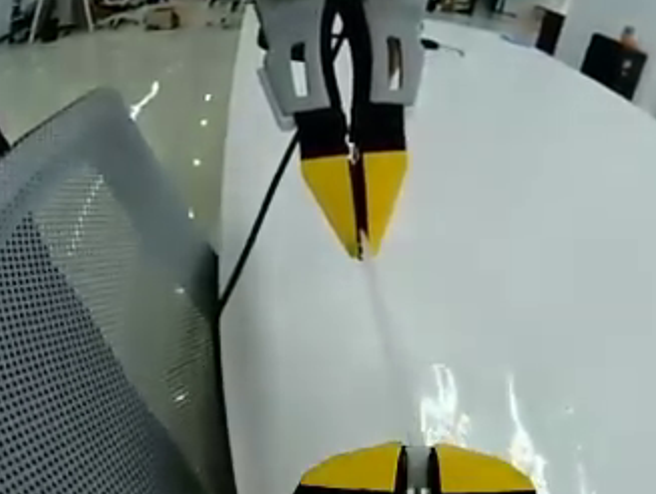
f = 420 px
Straight-line distance, pixel 468,288 to pixel 325,107? Answer in a sentence. Answer: Taking depth into account, pixel 468,288 and pixel 325,107 are 22.0 cm apart.
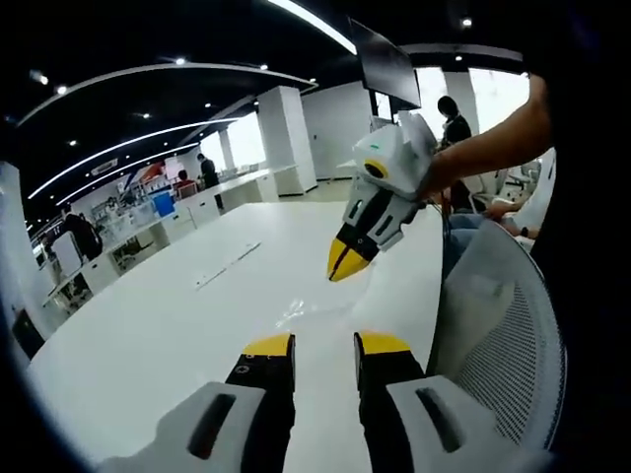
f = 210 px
Straight-line distance, pixel 231,104 to pixel 257,99? Answer in a sentence. Answer: Taking depth into account, pixel 231,104 and pixel 257,99 are 81.2 cm apart.
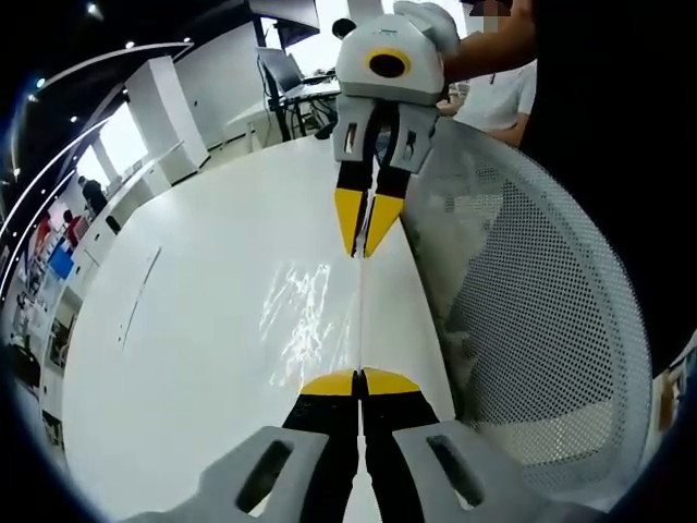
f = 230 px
Straight-line distance, pixel 381,218 to pixel 172,280? Answer in a sentence. Answer: Taking depth into account, pixel 381,218 and pixel 172,280 are 44.4 cm apart.
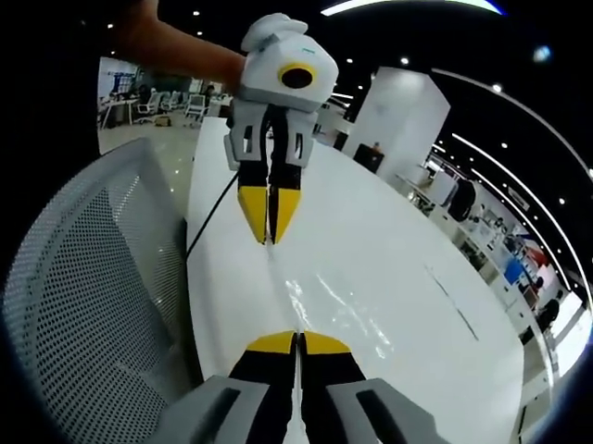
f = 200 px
Straight-line distance, pixel 184,245 to pixel 447,299? Answer in a sentence. Answer: Taking depth into account, pixel 184,245 and pixel 447,299 are 62.8 cm apart.
